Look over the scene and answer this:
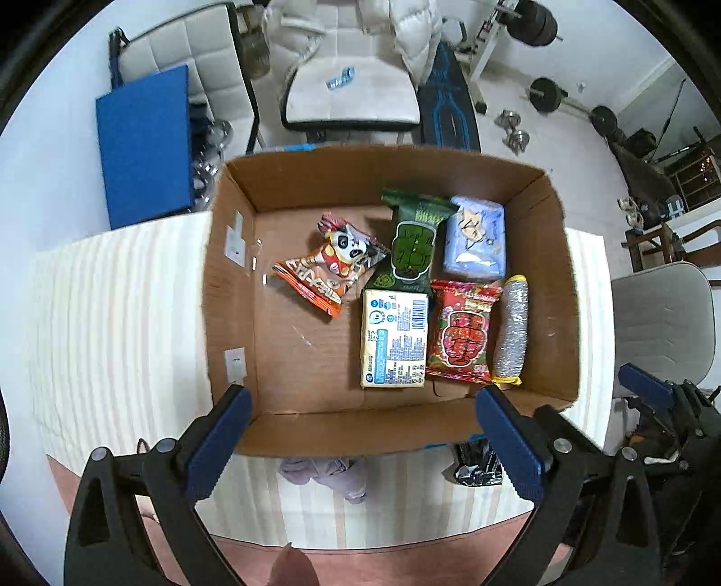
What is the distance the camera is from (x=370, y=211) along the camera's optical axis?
32.4 centimetres

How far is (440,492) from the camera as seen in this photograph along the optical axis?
295mm

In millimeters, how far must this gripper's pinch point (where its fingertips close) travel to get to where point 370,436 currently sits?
123

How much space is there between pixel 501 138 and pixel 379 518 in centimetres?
170.0

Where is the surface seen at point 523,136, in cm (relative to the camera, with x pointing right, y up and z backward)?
(88.4, 90.6, -110.4)

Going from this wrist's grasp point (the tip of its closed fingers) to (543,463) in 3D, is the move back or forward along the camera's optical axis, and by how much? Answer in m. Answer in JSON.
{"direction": "back", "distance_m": 0.073}

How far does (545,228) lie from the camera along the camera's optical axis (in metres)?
0.253

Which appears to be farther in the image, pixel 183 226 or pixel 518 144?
pixel 518 144

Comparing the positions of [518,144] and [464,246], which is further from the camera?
[518,144]

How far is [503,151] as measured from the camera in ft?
3.903

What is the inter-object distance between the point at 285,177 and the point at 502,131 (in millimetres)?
1574

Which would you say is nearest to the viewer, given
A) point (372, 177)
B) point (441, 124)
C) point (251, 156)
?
point (251, 156)

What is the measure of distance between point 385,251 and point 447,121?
116.9 cm

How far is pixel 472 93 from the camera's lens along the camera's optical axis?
1215 millimetres

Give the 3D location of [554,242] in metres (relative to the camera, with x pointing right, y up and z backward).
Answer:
(0.212, 0.067, -0.244)

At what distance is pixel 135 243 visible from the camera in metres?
0.308

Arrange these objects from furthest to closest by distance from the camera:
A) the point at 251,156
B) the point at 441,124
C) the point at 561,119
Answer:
the point at 561,119
the point at 441,124
the point at 251,156

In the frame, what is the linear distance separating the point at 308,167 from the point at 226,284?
13.5 centimetres

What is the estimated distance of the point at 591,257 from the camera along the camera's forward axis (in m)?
0.354

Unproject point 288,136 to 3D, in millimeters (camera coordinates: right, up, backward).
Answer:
(-312, 727, -1022)

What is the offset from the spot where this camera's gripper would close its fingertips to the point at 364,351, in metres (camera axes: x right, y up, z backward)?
(0.005, -0.012, -0.134)

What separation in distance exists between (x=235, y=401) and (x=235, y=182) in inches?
8.95

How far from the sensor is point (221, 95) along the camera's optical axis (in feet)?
1.888

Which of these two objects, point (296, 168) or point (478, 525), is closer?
point (296, 168)

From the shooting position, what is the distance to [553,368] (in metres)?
0.248

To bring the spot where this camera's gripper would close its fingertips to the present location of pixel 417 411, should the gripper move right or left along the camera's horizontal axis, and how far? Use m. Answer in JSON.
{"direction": "right", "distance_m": 0.062}

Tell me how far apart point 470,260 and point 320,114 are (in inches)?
27.81
